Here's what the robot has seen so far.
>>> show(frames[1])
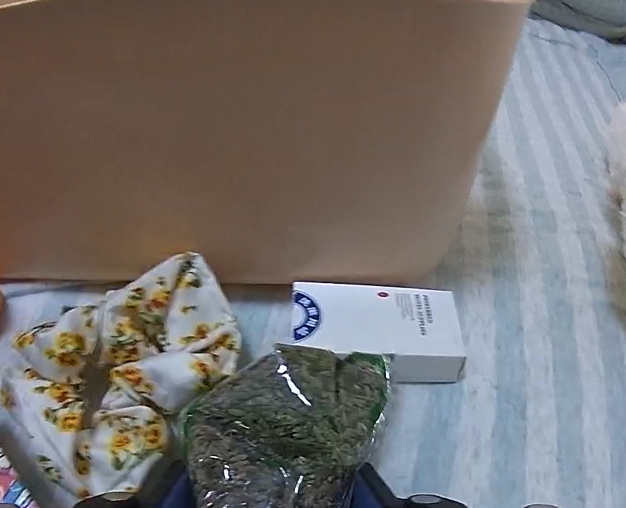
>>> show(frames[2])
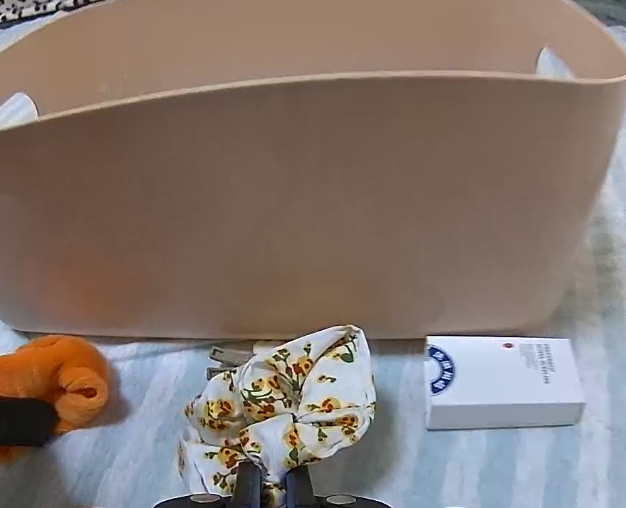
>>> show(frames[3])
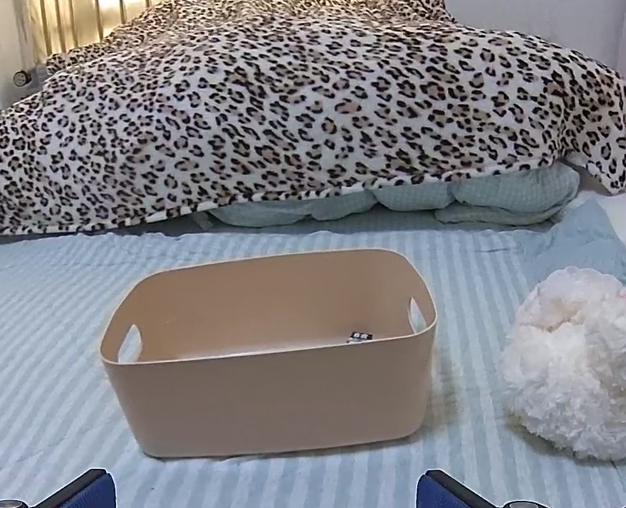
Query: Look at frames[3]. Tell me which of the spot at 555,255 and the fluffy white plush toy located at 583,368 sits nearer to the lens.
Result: fluffy white plush toy located at 583,368
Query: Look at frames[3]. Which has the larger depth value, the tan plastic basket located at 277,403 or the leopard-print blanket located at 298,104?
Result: leopard-print blanket
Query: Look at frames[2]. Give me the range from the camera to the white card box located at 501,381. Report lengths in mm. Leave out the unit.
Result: 183
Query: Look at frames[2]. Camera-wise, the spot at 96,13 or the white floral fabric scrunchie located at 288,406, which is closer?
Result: white floral fabric scrunchie located at 288,406
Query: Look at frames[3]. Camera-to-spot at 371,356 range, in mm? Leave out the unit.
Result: 414
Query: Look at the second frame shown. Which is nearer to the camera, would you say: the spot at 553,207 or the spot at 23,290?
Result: spot at 553,207
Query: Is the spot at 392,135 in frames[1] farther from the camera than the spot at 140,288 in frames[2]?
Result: no
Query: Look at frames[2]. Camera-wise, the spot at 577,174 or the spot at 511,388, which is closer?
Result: spot at 577,174
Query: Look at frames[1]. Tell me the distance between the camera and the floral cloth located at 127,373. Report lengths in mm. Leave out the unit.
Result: 149
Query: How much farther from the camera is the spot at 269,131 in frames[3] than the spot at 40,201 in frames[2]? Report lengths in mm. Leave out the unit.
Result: 736
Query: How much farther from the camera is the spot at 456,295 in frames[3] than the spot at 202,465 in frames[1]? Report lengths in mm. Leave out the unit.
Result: 594
